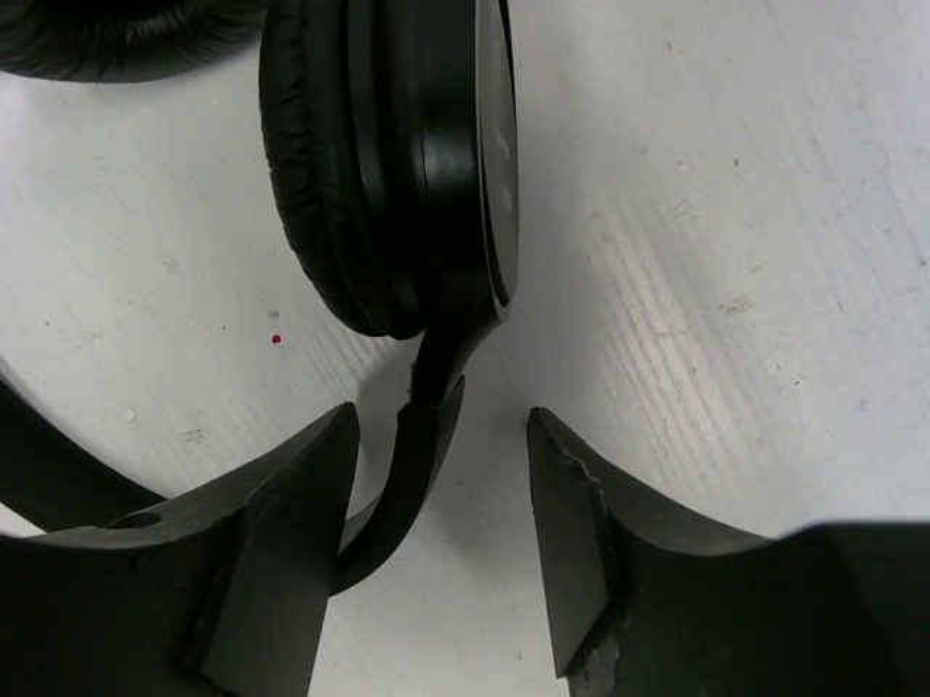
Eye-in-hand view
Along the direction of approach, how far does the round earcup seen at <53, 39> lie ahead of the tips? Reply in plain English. Approximately 43 mm.
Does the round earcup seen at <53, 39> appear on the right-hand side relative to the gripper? nope
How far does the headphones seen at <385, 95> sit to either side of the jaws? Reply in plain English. Approximately 4 mm left.
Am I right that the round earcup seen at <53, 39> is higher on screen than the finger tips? Yep.
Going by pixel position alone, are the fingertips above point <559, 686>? Yep.
